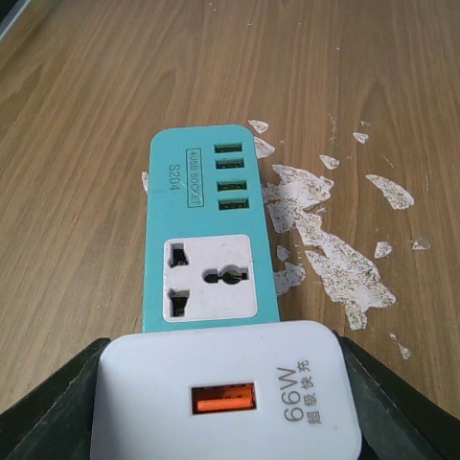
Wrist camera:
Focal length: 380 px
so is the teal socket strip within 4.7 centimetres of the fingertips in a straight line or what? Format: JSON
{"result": false}
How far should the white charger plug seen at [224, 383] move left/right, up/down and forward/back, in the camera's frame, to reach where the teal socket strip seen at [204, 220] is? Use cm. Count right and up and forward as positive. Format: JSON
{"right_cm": -0.7, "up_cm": 3.4, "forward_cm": 7.9}
